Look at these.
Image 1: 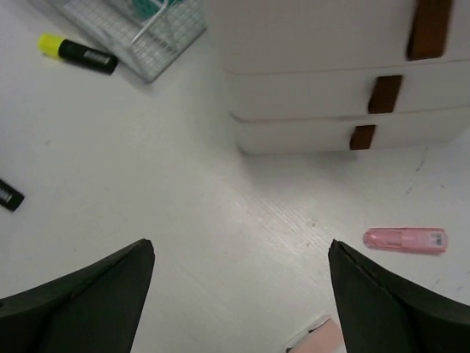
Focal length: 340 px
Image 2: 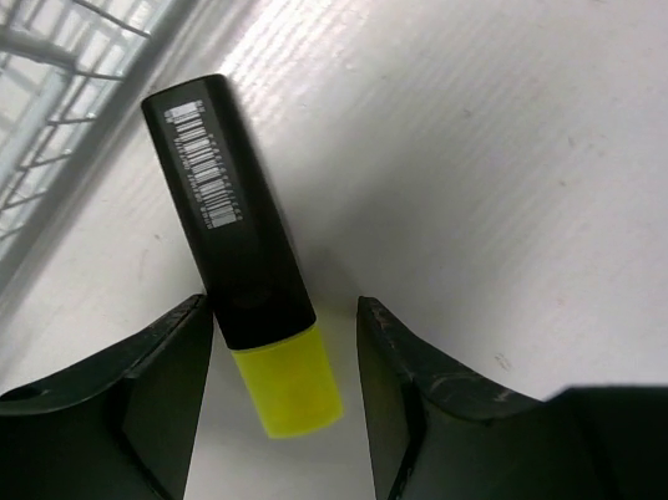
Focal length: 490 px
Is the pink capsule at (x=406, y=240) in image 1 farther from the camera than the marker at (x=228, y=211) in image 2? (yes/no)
Yes

